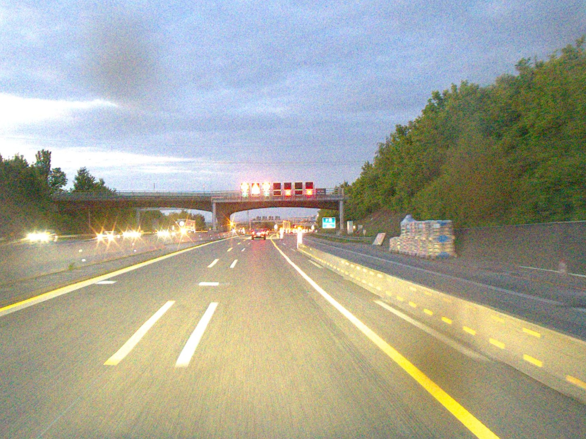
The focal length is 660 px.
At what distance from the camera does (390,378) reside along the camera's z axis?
687 centimetres

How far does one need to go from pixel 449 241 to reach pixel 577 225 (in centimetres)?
1088

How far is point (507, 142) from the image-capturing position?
42856 millimetres

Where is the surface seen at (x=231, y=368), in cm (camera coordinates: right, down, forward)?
(-68, 156, 723)

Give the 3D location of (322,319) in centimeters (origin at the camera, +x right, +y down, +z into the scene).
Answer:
(50, 161, 1117)

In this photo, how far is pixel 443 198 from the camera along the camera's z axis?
42.3 meters

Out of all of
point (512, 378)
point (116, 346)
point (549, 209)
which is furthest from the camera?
point (549, 209)

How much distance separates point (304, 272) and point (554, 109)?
22.7 metres

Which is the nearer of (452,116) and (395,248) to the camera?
(395,248)

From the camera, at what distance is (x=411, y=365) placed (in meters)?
7.51

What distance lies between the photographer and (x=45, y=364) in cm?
722

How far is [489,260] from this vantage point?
28417mm

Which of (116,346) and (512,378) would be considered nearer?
(512,378)

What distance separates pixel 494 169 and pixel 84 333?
1068 inches

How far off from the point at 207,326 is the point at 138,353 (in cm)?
236

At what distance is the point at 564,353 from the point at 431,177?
47.8 m

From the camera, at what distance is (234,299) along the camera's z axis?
14354mm

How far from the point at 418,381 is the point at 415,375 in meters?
0.17

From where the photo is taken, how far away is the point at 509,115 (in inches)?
2001

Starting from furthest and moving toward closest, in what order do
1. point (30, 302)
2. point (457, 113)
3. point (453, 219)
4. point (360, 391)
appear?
point (457, 113), point (453, 219), point (30, 302), point (360, 391)

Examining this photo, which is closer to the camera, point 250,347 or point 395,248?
point 250,347

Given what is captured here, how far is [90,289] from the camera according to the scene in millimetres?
16128

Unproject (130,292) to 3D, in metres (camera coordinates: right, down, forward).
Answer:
(-3.81, 1.63, 15.31)
